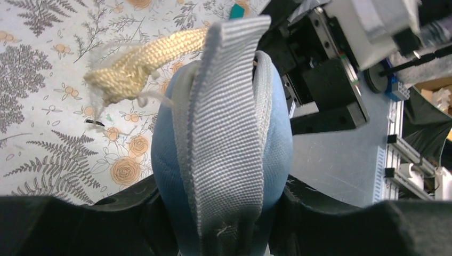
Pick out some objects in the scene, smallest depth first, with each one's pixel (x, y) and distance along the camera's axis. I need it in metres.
- black plastic bag: [426, 128], 1.273 m
- cardboard box: [434, 85], 2.595 m

